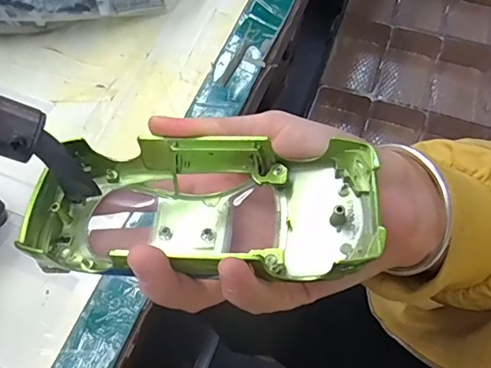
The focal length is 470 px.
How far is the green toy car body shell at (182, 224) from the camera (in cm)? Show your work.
Edges: (26, 208), (380, 215)
Actual span ~ 14.4 cm
Span in pixels = sqrt((380 - 26)**2 + (215 - 208)**2) = 354 px
Distance from the camera = focal length * actual span / span in pixels = 470 * 14.4 / 354 = 19.1 cm
